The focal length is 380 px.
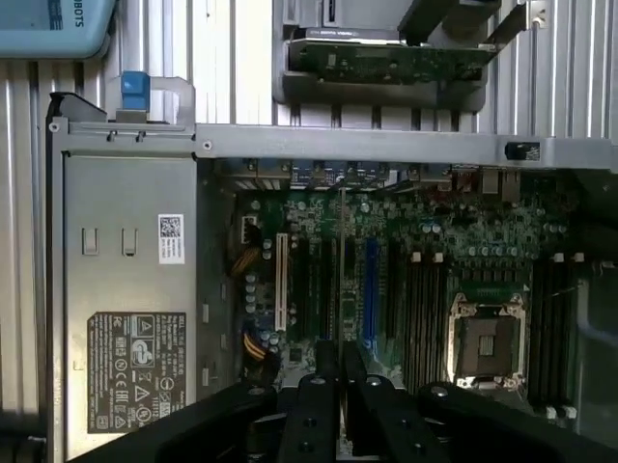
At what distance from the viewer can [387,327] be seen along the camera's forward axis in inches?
13.96

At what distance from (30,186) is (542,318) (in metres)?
0.50

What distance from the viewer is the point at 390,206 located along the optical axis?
0.35 m

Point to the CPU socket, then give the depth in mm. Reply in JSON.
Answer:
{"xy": [488, 333], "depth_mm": 361}

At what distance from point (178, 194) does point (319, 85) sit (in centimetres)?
21.1

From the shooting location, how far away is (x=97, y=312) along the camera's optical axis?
0.19 metres

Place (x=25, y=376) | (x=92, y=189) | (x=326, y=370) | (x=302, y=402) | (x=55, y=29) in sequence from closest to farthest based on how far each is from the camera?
(x=302, y=402), (x=326, y=370), (x=92, y=189), (x=55, y=29), (x=25, y=376)

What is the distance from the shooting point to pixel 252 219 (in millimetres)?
323

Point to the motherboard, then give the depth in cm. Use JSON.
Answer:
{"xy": [386, 242], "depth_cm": 35.3}

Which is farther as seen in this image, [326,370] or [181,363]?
[181,363]

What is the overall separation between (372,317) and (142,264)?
220 mm

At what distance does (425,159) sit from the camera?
19.9cm

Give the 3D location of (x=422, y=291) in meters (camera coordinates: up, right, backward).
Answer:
(-0.052, 0.106, -0.354)

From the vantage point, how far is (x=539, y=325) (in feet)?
1.20

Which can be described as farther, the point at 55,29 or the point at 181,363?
the point at 55,29

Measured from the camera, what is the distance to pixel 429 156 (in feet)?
0.65

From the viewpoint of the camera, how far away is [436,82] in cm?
36.4

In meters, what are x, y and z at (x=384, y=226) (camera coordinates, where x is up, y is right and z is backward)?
(0.009, 0.071, -0.353)

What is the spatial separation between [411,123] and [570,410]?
1.017ft

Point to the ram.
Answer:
(343, 251)
